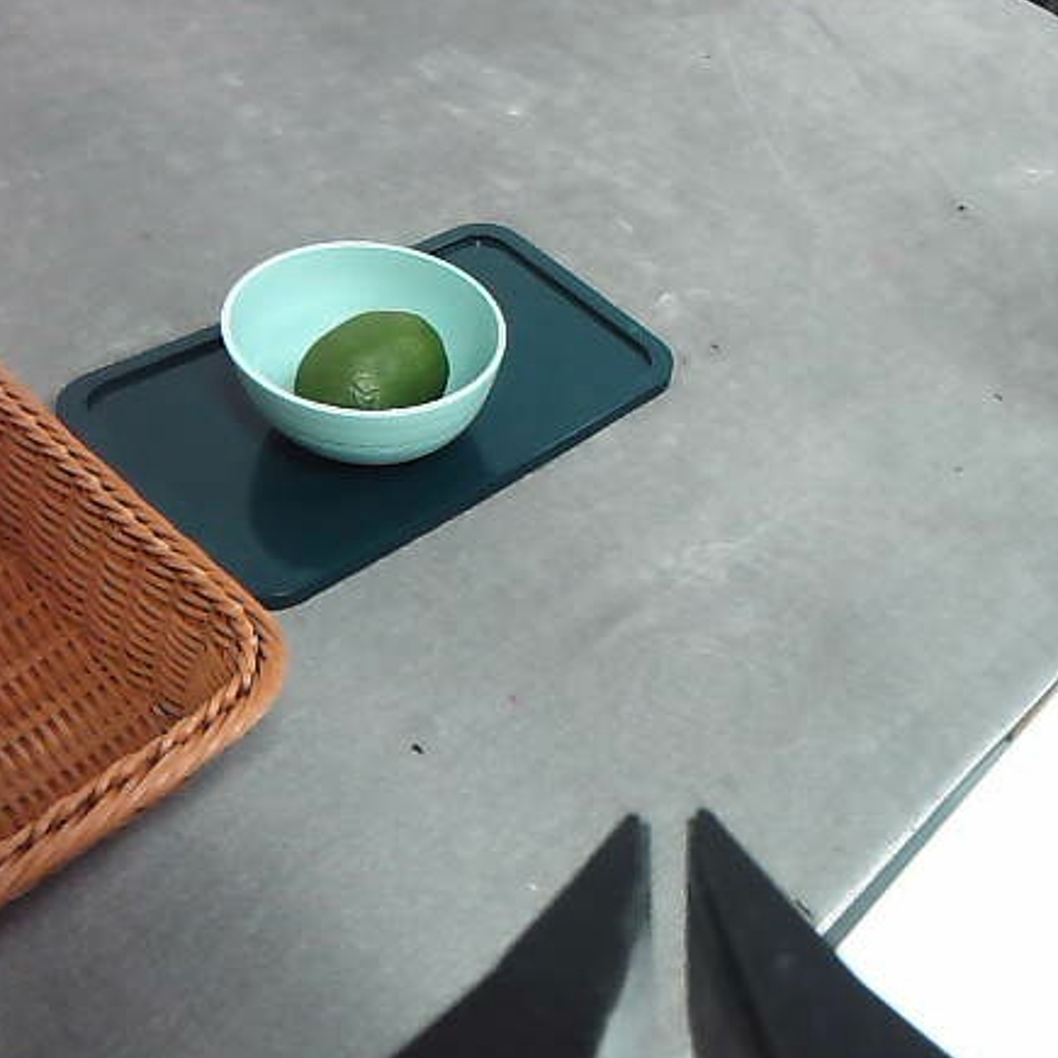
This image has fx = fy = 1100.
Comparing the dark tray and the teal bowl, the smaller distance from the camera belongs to the teal bowl.
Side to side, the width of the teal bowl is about 11.8 cm.
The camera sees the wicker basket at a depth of 40.1 cm.
